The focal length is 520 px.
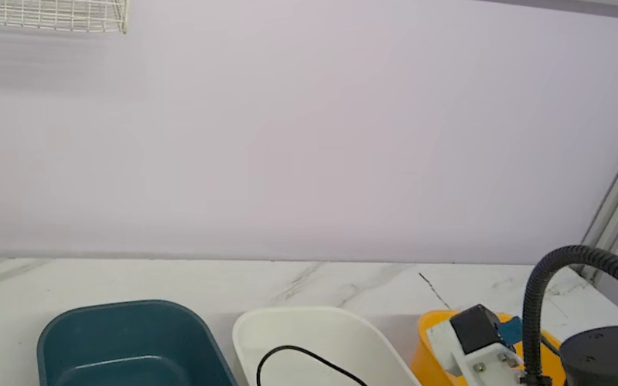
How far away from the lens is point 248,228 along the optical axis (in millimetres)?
746

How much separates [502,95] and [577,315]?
11.79 inches

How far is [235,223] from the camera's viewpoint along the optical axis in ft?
2.402

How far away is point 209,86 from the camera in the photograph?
0.624 metres

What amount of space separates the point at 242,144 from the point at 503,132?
0.376 m

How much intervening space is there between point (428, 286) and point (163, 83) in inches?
17.87

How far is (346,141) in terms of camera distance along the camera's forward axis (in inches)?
29.10

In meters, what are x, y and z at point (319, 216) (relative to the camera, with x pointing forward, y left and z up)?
(0.783, -0.005, -0.030)

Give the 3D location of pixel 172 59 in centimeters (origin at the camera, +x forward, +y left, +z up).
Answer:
(58.9, 16.1, 14.7)

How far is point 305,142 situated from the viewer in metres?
0.714

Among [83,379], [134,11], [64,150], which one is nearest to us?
[83,379]

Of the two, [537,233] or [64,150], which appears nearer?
[64,150]

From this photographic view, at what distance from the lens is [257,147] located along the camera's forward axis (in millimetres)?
691

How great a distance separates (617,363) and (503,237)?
619 millimetres

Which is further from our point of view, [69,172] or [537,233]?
[537,233]

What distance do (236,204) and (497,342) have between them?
0.385 metres

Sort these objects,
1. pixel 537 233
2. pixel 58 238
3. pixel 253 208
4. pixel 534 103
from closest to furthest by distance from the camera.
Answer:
pixel 58 238, pixel 253 208, pixel 534 103, pixel 537 233

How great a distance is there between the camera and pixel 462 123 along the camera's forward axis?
79.7cm

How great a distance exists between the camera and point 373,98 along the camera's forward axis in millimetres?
723

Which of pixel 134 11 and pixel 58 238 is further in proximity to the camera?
pixel 58 238

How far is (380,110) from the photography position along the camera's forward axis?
0.736 m

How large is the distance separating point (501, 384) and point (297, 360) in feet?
0.759

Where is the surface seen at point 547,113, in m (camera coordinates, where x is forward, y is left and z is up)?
(0.845, -0.309, 0.107)
